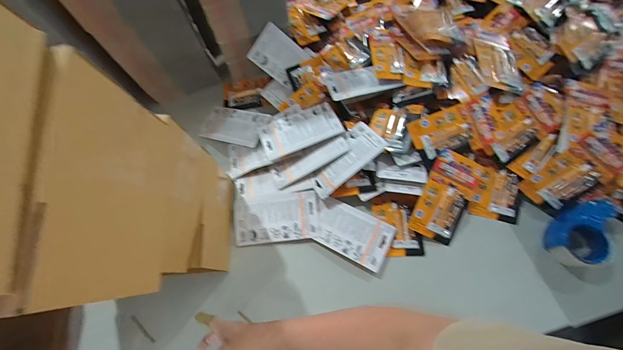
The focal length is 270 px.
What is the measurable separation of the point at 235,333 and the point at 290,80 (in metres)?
0.614

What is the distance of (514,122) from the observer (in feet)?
2.007

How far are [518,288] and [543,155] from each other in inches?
11.74

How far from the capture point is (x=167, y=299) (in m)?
0.595

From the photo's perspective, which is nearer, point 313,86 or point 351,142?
point 351,142

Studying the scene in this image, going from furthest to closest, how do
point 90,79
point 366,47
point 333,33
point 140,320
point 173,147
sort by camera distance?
point 333,33, point 366,47, point 140,320, point 173,147, point 90,79

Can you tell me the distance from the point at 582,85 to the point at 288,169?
29.39 inches

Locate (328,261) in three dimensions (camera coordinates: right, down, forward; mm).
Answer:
(38, 192, 595)

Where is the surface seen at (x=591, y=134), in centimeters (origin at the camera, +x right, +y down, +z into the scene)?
(59.0, -8.6, 56.5)

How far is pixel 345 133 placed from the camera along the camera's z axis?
26.58 inches

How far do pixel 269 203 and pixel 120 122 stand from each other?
0.379 metres

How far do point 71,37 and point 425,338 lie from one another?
0.838 meters

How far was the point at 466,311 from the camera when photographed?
572mm

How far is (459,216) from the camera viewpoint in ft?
1.947

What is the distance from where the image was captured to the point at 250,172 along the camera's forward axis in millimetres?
692

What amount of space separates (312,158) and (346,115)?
0.151m

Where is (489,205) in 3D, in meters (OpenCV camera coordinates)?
(0.410, 0.071, 0.618)

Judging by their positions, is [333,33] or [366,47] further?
[333,33]

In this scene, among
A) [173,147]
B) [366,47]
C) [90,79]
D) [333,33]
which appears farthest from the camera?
[333,33]

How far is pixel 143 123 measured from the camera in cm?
34.3

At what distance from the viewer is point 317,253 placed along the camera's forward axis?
0.604 metres

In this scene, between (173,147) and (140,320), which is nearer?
(173,147)

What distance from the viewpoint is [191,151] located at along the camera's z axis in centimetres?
47.7
